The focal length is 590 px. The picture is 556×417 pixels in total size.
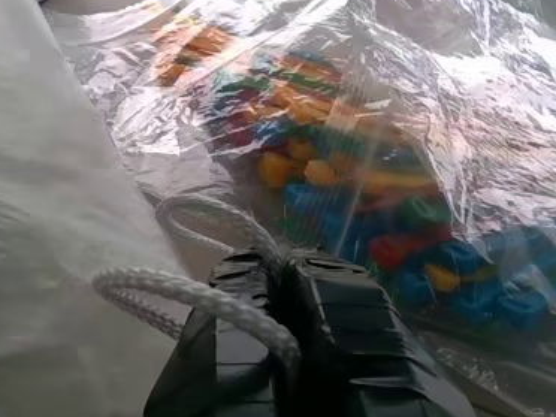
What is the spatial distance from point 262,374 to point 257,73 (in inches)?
6.46

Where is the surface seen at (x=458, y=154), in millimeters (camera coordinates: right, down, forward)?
(56, -17, 193)

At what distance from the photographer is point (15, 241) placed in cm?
9.2

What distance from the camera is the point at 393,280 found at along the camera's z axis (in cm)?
17.6

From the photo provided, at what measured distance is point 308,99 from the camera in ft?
0.673

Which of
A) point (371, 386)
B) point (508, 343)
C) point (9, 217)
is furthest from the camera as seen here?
point (508, 343)

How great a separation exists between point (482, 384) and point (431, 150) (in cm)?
7.1

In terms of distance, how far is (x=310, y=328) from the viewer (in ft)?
0.233

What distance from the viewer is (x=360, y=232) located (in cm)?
18.0

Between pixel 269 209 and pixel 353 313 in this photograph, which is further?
pixel 269 209

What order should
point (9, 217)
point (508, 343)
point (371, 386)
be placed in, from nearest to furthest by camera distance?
point (371, 386), point (9, 217), point (508, 343)

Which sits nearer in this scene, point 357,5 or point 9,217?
point 9,217

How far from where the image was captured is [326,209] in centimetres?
18.6

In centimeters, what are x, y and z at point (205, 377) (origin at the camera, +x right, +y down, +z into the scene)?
(-0.8, 1.8, 6.2)

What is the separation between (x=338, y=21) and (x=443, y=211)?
0.284 ft

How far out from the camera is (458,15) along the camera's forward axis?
238mm

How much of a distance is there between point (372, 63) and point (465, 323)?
9.6 cm

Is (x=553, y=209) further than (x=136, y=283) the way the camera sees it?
Yes

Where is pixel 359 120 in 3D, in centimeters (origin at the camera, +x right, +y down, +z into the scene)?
(2.6, -2.9, 19.8)

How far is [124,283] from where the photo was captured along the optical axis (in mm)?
76

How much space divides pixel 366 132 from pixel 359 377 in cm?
13.9

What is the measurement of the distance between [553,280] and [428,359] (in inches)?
4.84

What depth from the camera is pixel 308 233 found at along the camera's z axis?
186 mm
